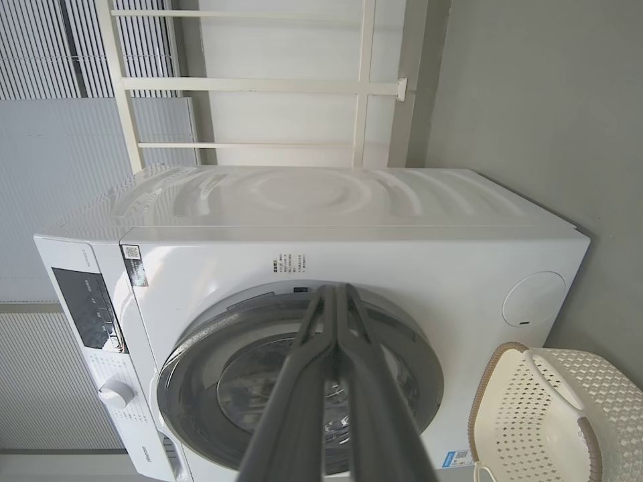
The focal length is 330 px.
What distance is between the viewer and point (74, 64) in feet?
3.523

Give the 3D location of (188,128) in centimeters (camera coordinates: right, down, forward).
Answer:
(-47.3, -39.8, 116.4)

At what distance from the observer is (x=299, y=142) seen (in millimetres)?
1178

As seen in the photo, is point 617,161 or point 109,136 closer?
point 617,161

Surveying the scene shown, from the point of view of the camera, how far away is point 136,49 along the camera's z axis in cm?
104.3

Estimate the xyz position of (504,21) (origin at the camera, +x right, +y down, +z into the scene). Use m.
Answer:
(0.393, -0.473, 0.684)

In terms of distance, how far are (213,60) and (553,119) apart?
97.4 centimetres

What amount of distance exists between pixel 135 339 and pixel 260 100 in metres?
0.901

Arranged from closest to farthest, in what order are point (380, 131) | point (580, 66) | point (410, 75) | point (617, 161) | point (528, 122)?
point (617, 161) < point (580, 66) < point (528, 122) < point (410, 75) < point (380, 131)

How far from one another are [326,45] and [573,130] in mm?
799

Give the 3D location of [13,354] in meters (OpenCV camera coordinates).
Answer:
(-1.530, 0.563, 1.581)

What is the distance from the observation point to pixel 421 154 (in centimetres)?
108.8

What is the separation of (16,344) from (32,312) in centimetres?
25.2

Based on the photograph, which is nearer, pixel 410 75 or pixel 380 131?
pixel 410 75

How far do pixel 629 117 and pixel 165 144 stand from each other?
3.941 feet

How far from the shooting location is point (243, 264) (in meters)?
0.412

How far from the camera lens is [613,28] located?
0.442 metres

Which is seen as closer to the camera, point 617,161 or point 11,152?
point 617,161

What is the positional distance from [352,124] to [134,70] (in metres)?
0.749

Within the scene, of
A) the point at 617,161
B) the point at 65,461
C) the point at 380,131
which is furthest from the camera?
the point at 65,461

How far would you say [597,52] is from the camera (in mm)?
467

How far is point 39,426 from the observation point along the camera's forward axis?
5.980 feet

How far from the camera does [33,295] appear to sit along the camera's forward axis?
4.709 feet
